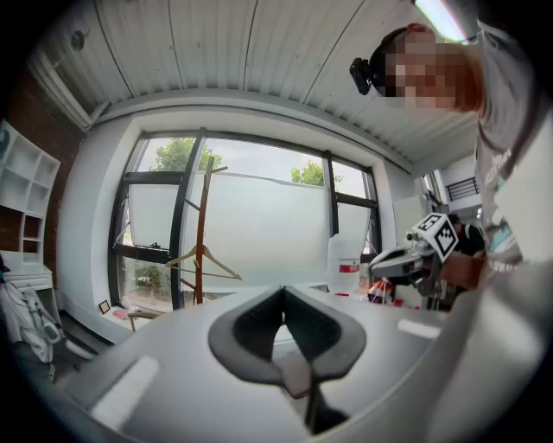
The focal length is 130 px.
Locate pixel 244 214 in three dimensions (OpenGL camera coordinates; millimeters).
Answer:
(-364, 80, -1377)

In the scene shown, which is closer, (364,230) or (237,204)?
(237,204)

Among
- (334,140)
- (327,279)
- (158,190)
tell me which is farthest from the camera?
(334,140)

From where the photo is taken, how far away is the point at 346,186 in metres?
1.855

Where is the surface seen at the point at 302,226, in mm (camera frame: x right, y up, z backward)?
(284, -55, -1519)

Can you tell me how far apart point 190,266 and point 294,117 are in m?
2.038

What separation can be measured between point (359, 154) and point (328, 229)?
132.1 centimetres

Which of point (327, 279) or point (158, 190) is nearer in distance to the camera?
point (327, 279)

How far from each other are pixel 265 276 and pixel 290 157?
153.4 centimetres

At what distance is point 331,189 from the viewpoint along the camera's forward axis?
161.6 centimetres

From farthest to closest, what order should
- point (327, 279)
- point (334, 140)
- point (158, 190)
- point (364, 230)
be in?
point (364, 230) > point (334, 140) > point (158, 190) > point (327, 279)

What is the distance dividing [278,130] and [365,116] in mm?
1255

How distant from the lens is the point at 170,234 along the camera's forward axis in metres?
1.173

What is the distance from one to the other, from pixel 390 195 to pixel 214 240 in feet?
8.095

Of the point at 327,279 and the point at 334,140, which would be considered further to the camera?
the point at 334,140

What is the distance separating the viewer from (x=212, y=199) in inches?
51.83

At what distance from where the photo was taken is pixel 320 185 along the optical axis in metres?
1.712

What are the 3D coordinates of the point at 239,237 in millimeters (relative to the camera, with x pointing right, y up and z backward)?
(-407, -166, -1325)

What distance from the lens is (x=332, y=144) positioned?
1.593 m

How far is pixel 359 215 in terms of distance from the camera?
70.01 inches

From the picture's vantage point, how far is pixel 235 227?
1331mm

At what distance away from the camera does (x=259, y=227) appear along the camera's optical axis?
1.393 meters

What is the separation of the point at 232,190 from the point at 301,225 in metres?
0.893
